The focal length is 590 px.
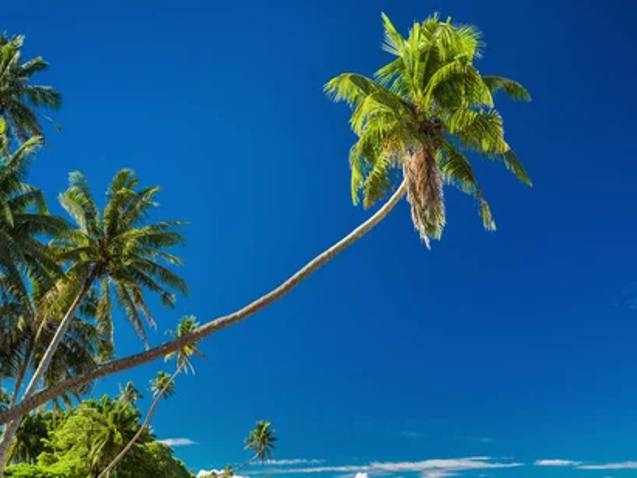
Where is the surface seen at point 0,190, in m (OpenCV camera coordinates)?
(-9.35, -1.43, 17.52)

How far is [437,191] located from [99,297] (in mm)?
14626

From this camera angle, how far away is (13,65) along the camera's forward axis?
990 inches

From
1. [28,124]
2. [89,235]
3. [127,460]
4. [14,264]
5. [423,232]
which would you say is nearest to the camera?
[423,232]

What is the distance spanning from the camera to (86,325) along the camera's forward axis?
26022 millimetres

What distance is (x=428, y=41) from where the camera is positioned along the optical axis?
13.2 metres

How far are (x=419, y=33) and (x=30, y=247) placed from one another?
40.4ft

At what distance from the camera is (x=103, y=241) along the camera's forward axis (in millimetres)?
20261

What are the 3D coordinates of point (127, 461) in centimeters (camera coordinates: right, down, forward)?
(-1372, 1602, 4233)

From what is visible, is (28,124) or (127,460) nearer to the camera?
(28,124)

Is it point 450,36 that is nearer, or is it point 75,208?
point 450,36

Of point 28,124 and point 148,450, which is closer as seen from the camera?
point 28,124

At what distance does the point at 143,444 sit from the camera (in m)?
42.7

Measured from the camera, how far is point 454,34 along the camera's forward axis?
1315cm

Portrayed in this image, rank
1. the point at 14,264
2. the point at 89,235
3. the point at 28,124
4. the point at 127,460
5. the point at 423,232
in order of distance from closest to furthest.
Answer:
the point at 423,232, the point at 14,264, the point at 89,235, the point at 28,124, the point at 127,460

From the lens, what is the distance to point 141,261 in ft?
68.0

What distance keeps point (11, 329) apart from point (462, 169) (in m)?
17.9

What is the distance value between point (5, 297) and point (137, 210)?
5036 mm

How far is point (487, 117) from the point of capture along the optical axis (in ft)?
42.4

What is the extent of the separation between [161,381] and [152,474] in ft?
23.3

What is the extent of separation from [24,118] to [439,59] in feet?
65.9

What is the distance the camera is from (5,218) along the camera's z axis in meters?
16.9

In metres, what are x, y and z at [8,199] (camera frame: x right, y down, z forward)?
(-9.34, -1.19, 17.92)
